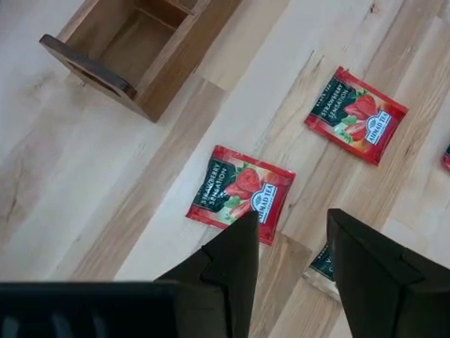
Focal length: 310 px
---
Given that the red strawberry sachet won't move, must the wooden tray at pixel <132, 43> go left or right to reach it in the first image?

right

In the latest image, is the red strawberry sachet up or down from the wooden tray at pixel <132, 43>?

down

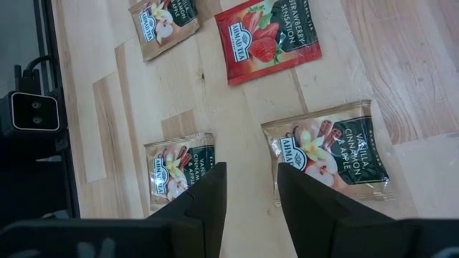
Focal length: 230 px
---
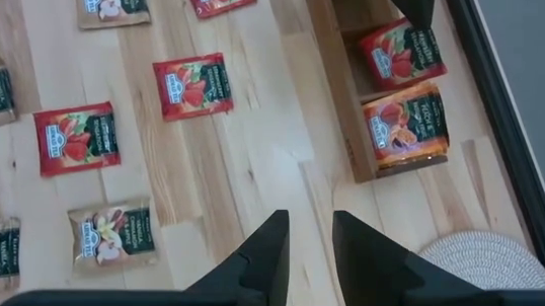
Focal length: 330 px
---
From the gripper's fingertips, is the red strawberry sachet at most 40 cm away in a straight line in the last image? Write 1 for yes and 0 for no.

1

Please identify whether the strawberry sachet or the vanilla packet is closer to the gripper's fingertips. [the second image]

strawberry sachet

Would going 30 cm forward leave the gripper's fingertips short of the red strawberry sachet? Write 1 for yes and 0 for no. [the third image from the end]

0

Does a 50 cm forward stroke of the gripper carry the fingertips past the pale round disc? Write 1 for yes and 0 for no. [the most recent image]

1

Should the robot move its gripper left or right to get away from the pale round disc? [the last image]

left

